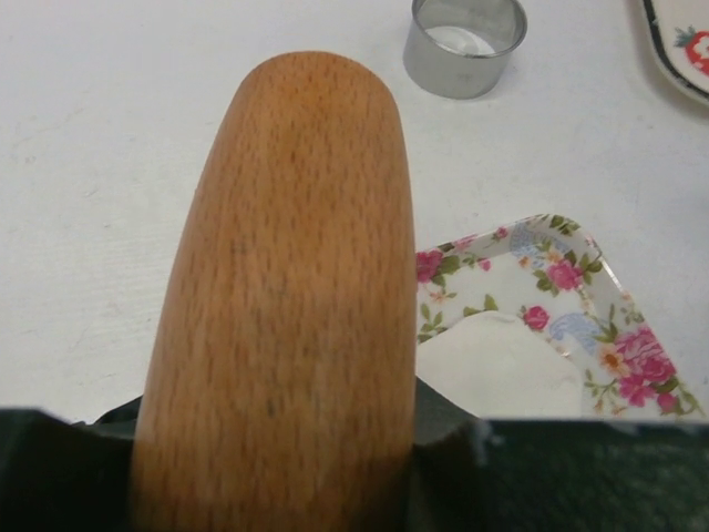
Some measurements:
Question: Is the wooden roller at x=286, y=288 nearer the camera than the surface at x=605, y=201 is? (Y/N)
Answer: Y.

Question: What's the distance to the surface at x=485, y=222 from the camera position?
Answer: 27.5 centimeters.

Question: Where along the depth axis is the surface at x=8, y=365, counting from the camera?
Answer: 21.3 centimeters.

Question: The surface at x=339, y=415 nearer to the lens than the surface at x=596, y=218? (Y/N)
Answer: Y.

